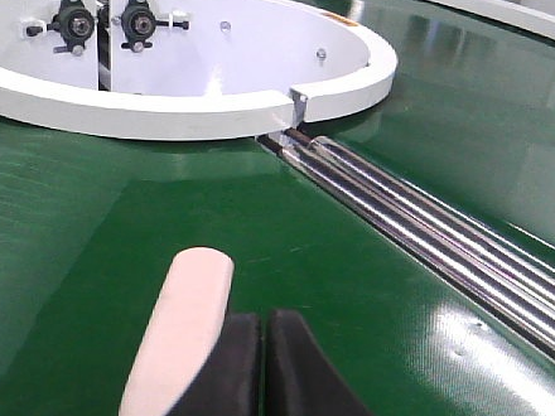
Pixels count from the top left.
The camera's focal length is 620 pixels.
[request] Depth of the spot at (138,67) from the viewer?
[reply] approx. 1136 mm
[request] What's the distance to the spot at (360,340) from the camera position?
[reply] approx. 419 mm
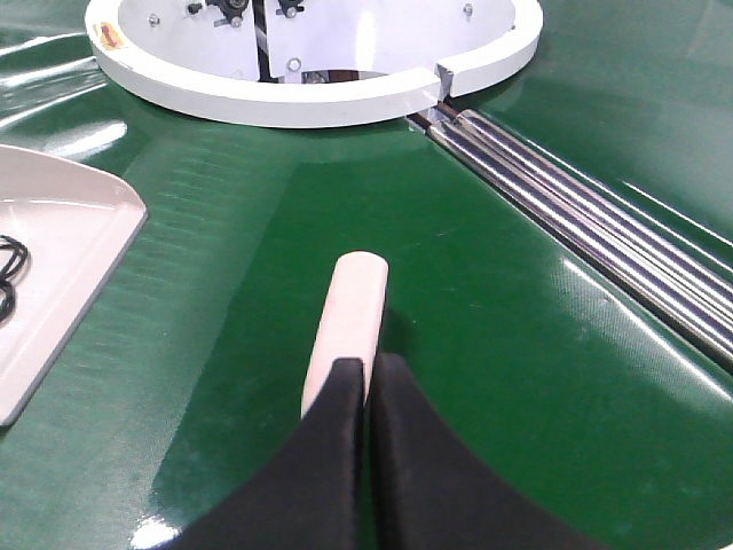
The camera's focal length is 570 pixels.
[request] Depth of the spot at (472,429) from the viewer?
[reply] approx. 370 mm
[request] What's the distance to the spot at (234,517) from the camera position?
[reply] approx. 69 mm
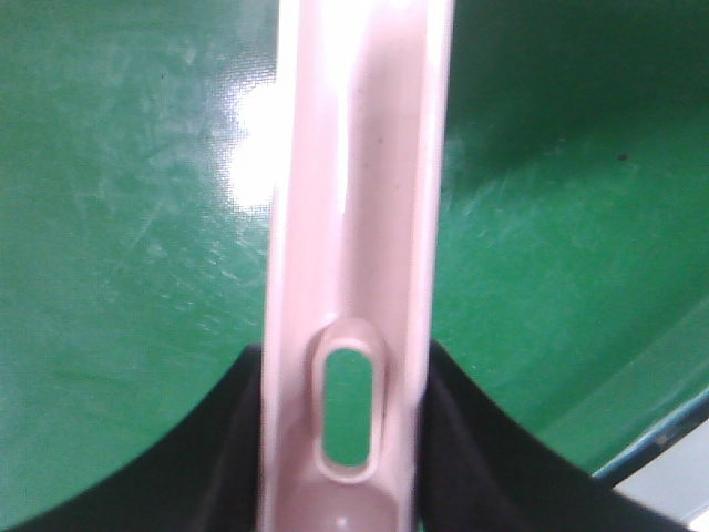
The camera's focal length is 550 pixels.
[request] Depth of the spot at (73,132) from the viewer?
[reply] approx. 216 mm
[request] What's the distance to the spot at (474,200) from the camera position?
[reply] approx. 202 mm
